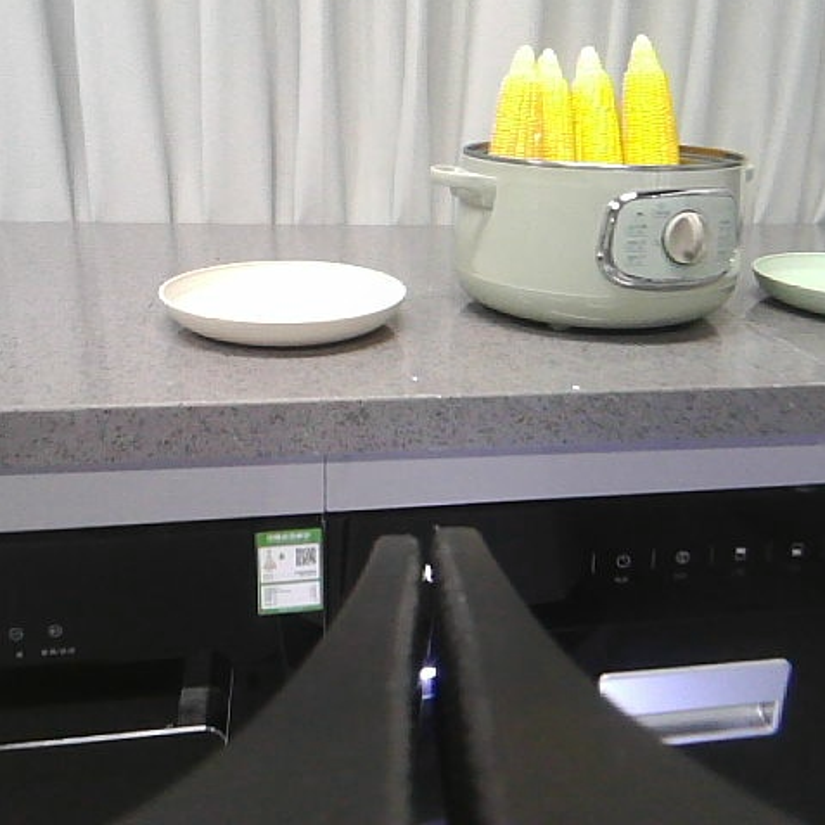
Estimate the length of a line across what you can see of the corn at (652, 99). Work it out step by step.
True size ≈ 4.1 cm
Endpoints: (623, 99), (670, 99)
Apparent size = 670 − 623 = 47 px
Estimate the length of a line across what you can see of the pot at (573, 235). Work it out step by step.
True size ≈ 22.7 cm
Endpoints: (456, 234), (738, 238)
Apparent size = √((738 − 456)² + (238 − 234)²) = 282 px
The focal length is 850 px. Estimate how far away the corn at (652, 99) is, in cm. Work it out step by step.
Depth = focal length × true size / apparent size = 850 × 4.1 / 47 = 74.1 cm
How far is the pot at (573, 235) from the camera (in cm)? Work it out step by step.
Depth = focal length × true size / apparent size = 850 × 22.7 / 282 = 68.4 cm
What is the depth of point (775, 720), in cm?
72.5
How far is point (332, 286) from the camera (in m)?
0.769
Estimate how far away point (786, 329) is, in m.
0.726
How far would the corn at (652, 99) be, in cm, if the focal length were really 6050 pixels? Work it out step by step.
Depth = focal length × true size / apparent size = 6050 × 4.1 / 47 = 527.8 cm
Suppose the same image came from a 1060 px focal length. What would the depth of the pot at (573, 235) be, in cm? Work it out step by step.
Depth = focal length × true size / apparent size = 1060 × 22.7 / 282 = 85.3 cm
